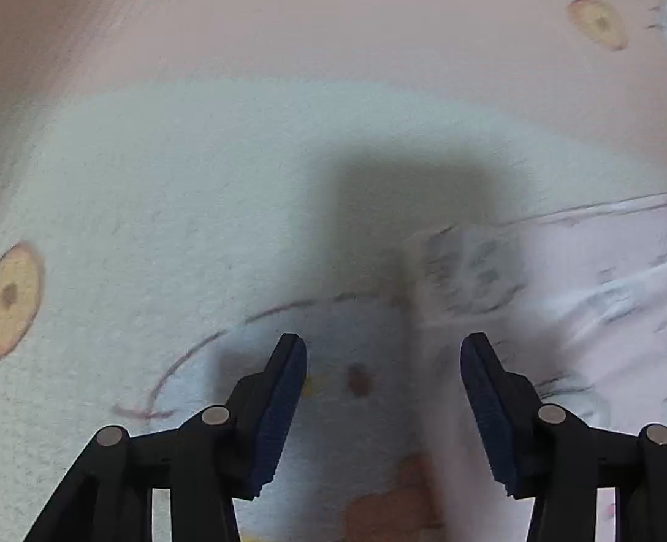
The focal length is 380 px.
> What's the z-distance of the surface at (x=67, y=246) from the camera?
around 6.0 inches
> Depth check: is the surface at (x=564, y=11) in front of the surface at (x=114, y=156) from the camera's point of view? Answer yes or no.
no
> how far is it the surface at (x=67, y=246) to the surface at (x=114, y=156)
around 2.0 inches
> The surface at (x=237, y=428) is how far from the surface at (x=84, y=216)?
around 5.6 inches
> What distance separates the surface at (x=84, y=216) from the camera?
around 6.1 inches
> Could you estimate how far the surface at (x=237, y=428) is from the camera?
around 3.0 inches
